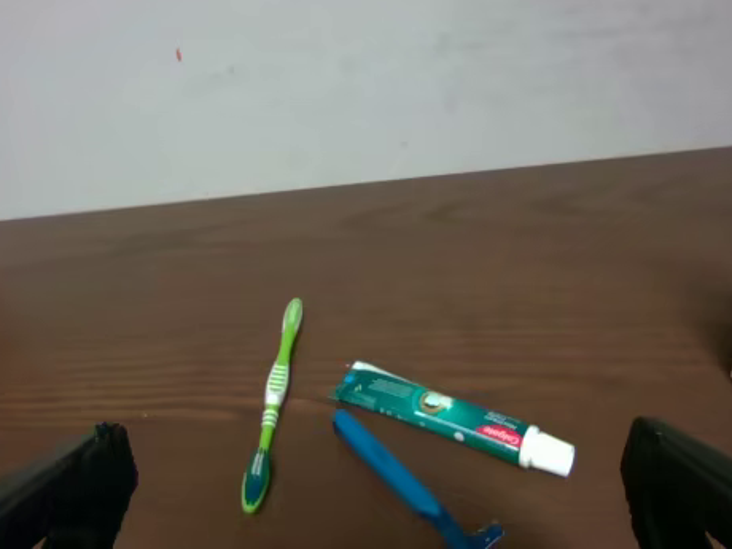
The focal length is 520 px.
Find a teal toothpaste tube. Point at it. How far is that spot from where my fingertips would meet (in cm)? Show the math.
Where the fingertips would meet: at (359, 446), depth ≈ 9.5 cm
Teal toothpaste tube: at (373, 389), depth ≈ 31.6 cm
Ahead = object depth - fingertip depth = 31.6 - 9.5 = 22.1 cm
Right of the fingertips ≈ 0.6 cm
Down from the fingertips ≈ 4.3 cm
Total distance = √(ahead² + right² + down²) = √(22.1² + 0.6² + 4.3²) = 22.5 cm
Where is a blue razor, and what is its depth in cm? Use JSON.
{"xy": [349, 428], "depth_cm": 29.2}
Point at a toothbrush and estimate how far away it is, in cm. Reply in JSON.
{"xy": [256, 475], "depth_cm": 27.5}
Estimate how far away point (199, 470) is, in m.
0.293
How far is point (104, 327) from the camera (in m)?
0.423
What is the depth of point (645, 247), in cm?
43.4
